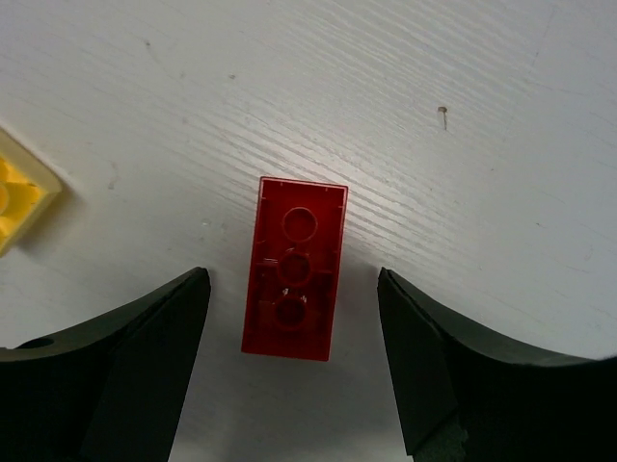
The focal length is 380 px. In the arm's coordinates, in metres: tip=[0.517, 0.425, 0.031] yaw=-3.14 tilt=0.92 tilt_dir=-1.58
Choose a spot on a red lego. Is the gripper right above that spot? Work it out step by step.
Red lego: at (301, 214)
Spot straight below the gripper: (292, 278)
Gap right in the picture ≈ 0.003 m
Gap up in the picture ≈ 0.024 m
Picture right, in the arm's axes = (cos(yaw), sin(yaw)) = (cos(-3.14), sin(-3.14)) = (-1.000, -0.002)
Picture up, in the arm's axes = (-sin(yaw), cos(yaw)) = (0.002, -1.000)
Move = gap right · picture right + gap up · picture up = 0.003 · (-1.000, -0.002) + 0.024 · (0.002, -1.000) = (-0.003, -0.024) m
Goal = tip + move = (0.517, 0.425) + (-0.003, -0.024) = (0.514, 0.401) m
Distance to move = √((-0.003)² + (-0.024)²) = 0.024 m
Lined up (within 0.02 m)? 0.024 ≥ 0.02, so no
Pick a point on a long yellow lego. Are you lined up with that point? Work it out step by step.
Long yellow lego: at (29, 187)
Spot straight below the gripper: (292, 278)
Gap right in the picture ≈ -0.096 m
Gap up in the picture ≈ 0.033 m
Picture right, in the arm's axes = (cos(yaw), sin(yaw)) = (cos(-3.14), sin(-3.14)) = (-1.000, -0.002)
Picture up, in the arm's axes = (-sin(yaw), cos(yaw)) = (0.002, -1.000)
Move = gap right · picture right + gap up · picture up = -0.096 · (-1.000, -0.002) + 0.033 · (0.002, -1.000) = (0.096, -0.033) m
Goal = tip + move = (0.517, 0.425) + (0.096, -0.033) = (0.613, 0.392) m
Distance to move = √(0.096² + (-0.033)²) = 0.102 m
Lined up (within 0.02 m)? 0.102 ≥ 0.02, so no
